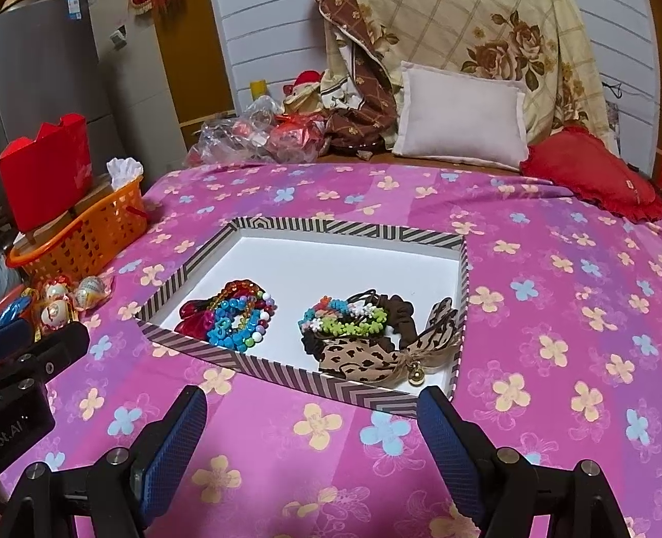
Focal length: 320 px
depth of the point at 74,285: 0.406 m
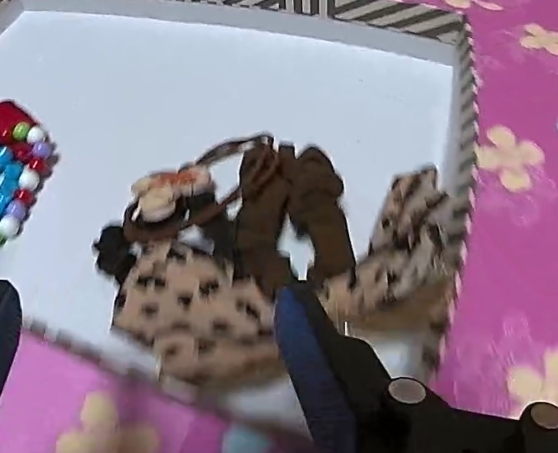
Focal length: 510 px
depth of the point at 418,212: 0.188 m
